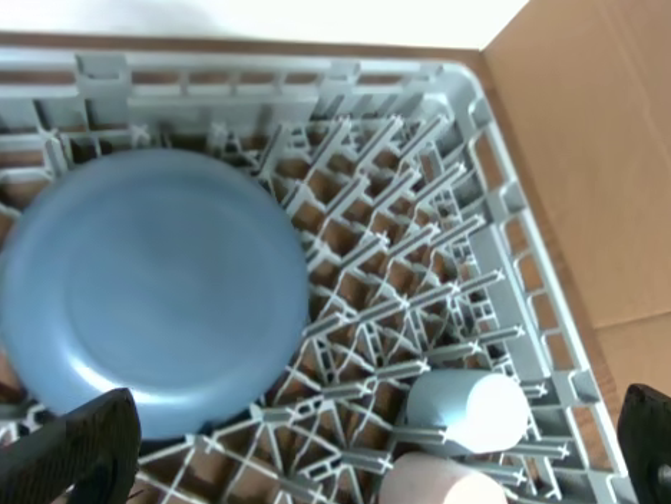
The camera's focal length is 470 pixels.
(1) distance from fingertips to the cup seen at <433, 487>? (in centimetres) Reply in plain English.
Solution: About 28.0 cm.
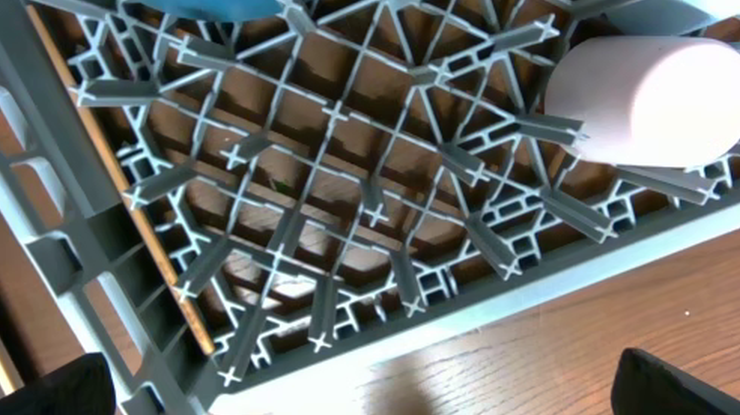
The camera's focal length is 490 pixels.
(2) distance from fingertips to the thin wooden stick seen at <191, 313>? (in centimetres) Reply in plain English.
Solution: About 26.8 cm.
